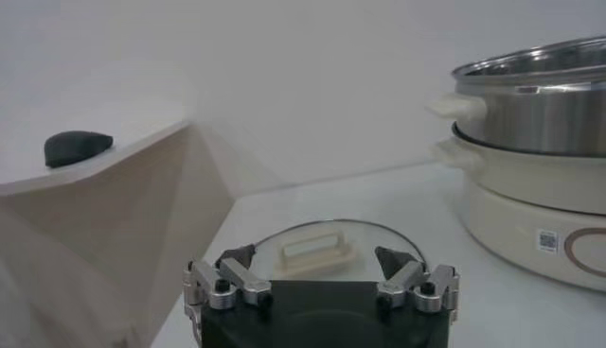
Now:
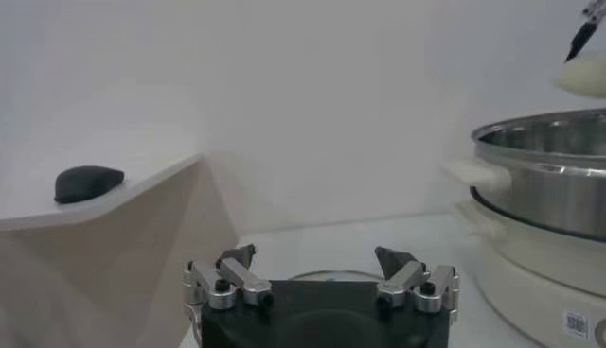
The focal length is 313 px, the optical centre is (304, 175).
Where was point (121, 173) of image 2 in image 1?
[110, 137]
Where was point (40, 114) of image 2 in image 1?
[22, 88]
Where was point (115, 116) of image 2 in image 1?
[100, 86]
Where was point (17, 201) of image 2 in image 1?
[9, 171]
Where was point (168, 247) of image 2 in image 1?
[166, 214]
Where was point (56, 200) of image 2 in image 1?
[47, 164]
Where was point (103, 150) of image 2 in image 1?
[91, 122]
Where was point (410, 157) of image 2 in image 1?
[398, 108]
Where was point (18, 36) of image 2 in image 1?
out of view
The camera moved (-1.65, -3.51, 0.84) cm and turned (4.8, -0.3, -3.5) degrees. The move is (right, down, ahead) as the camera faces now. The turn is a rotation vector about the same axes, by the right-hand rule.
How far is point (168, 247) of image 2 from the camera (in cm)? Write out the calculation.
In image 1: (166, 214)
Lens distortion: small
Without the rotation = (166, 214) rotated by (-4.8, 0.3, 3.5) degrees = (163, 232)
Parallax in y = 232 - 247 = -15 px
Pixels from centre = 232 - 175 = 57 px
Depth = (focal length × move down - pixels from centre × move ahead) / parallax = (313 × (-3.51) - 57 × 0.84) / (-15) = (-1098.63 - 47.88) / (-15) = -1146.51 / (-15) = 76.4 cm
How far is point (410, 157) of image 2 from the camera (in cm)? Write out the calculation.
In image 1: (398, 108)
Lens distortion: small
Without the rotation = (398, 108) rotated by (-4.8, 0.3, 3.5) degrees = (402, 141)
Parallax in y = 141 - 157 = -16 px
Pixels from centre = 141 - 175 = -34 px
Depth = (focal length × move down - pixels from centre × move ahead) / parallax = (313 × (-3.51) - (-34) × 0.84) / (-16) = (-1098.63 - (-28.56)) / (-16) = -1070.07 / (-16) = 66.9 cm
